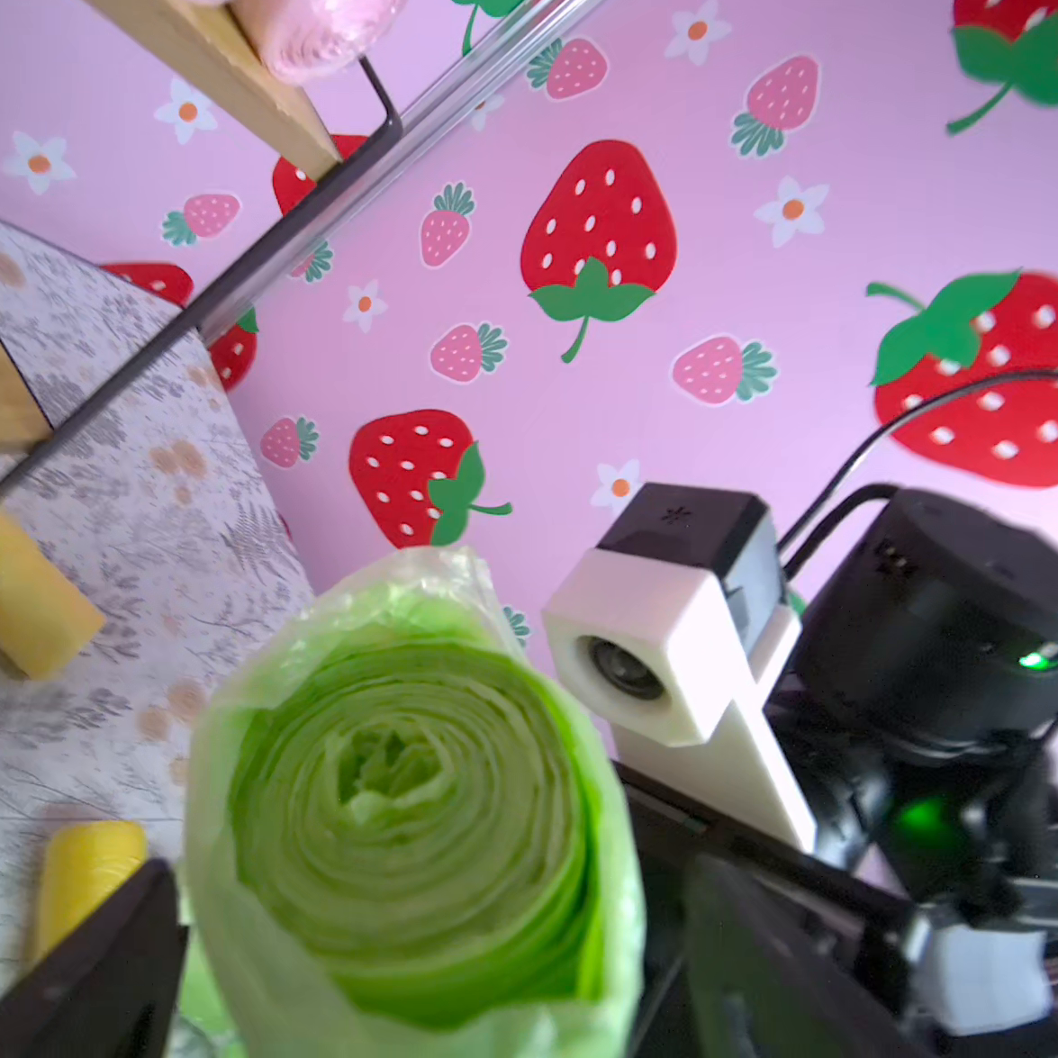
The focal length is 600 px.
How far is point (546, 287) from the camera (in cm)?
67.8
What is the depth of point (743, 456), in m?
0.611
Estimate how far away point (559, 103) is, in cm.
66.8
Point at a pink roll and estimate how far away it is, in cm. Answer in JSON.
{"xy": [311, 20], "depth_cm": 16.5}
